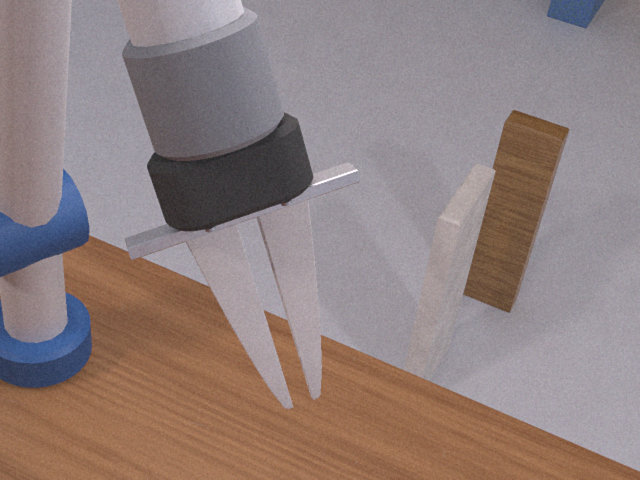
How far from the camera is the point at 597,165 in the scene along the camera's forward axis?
2479 millimetres

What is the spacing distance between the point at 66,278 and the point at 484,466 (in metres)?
0.38

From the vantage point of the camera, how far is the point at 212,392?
79.8cm

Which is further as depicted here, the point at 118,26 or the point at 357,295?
the point at 118,26

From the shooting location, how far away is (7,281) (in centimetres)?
73.6

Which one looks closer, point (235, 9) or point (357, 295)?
point (235, 9)

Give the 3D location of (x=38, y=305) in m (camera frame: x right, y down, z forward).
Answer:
(-0.203, 0.047, 0.749)

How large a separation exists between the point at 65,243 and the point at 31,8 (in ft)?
0.68

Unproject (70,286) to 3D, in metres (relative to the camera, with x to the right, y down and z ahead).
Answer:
(-0.209, 0.039, 0.870)

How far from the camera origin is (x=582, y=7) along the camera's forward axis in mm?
2969

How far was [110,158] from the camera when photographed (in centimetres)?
230.5

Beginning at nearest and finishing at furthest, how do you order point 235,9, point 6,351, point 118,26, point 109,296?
1. point 235,9
2. point 6,351
3. point 109,296
4. point 118,26

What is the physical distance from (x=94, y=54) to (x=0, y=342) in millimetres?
1966

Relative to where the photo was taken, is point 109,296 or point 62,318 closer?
point 62,318

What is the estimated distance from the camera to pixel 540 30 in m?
2.97

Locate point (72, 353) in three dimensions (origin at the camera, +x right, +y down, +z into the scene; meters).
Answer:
(-0.185, 0.085, 0.777)

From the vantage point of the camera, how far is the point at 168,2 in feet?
1.28

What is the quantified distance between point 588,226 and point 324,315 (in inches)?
26.74

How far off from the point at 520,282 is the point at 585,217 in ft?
1.25

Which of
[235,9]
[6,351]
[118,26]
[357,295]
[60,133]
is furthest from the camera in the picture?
[118,26]

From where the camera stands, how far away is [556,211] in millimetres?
2324

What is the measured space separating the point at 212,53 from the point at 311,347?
152mm

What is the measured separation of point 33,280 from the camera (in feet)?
2.40
